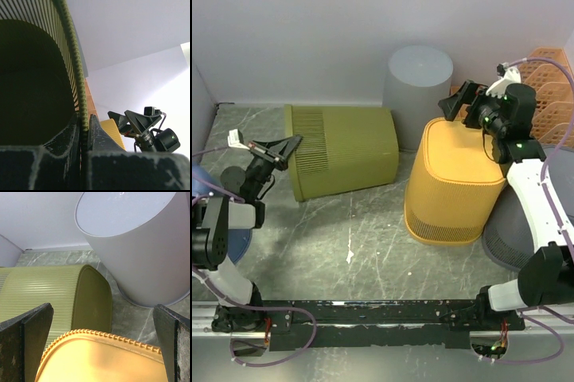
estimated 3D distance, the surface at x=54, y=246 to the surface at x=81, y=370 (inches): 28
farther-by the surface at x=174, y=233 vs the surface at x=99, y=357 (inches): 5
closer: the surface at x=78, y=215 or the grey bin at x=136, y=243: grey bin at x=136, y=243
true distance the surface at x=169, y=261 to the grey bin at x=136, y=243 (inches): 4
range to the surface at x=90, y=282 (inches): 15
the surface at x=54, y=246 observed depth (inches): 32
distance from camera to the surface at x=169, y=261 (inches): 12
